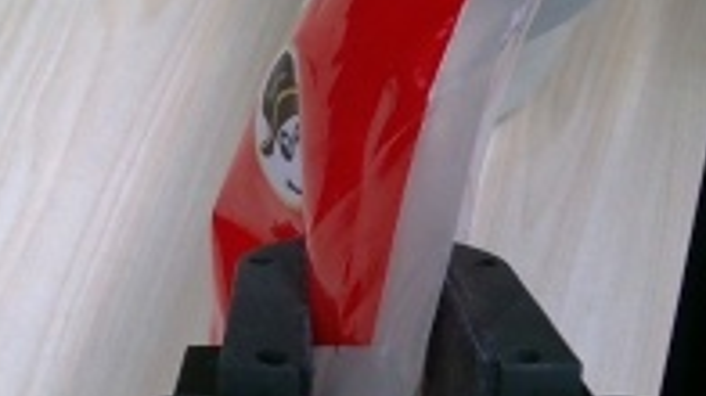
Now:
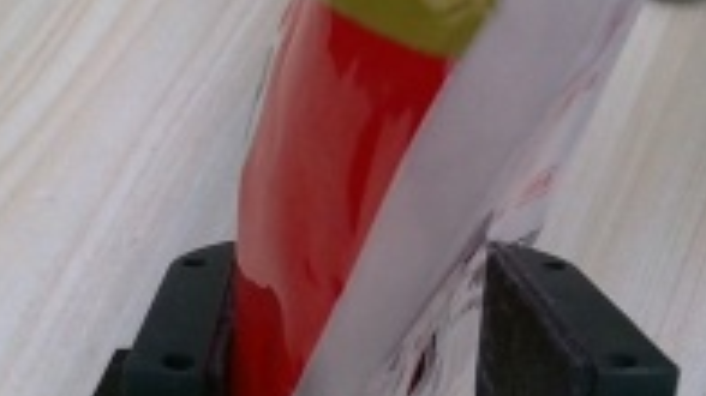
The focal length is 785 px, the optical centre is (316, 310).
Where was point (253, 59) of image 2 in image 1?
[132, 231]
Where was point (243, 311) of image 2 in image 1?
on the gripper
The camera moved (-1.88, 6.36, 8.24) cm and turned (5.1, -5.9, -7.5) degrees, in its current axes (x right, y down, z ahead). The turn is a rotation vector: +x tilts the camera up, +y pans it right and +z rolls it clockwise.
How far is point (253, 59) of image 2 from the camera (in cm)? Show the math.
Same point in image 1: (132, 231)
Lens distortion: small
Corrected for the turn = (132, 231) rotated by (-5.1, 5.9, 7.5) degrees = (223, 284)
Disparity in y = 284 - 59 = 225 px
Pixels from centre = 284 - 310 = -26 px
Depth = (focal length * move down - pixels from centre * move ahead) / disparity = (785 * 6.36 - (-26) * 8.24) / 225 = (4992.6 - (-214.24)) / 225 = 5206.84 / 225 = 23.1 cm
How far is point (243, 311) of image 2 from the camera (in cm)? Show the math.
Same point in image 1: it moves with the camera, so can't triangulate
Depth ≈ 9.4 cm
